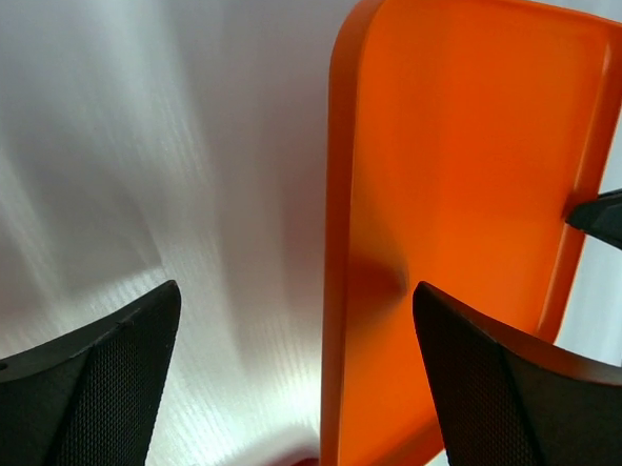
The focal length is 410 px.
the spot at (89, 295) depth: 0.147 meters
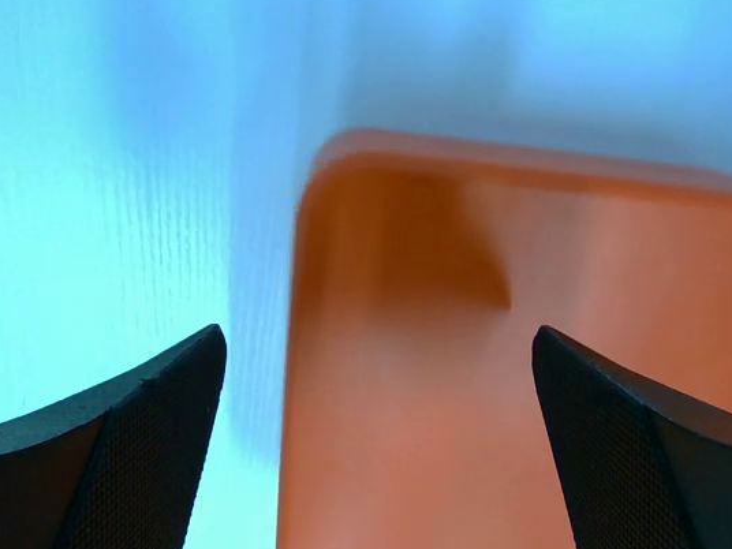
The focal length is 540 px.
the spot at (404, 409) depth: 0.173 meters
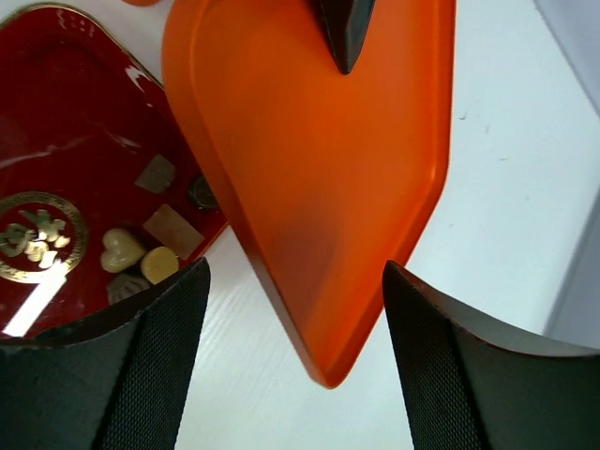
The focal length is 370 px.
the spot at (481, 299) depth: 0.428 meters
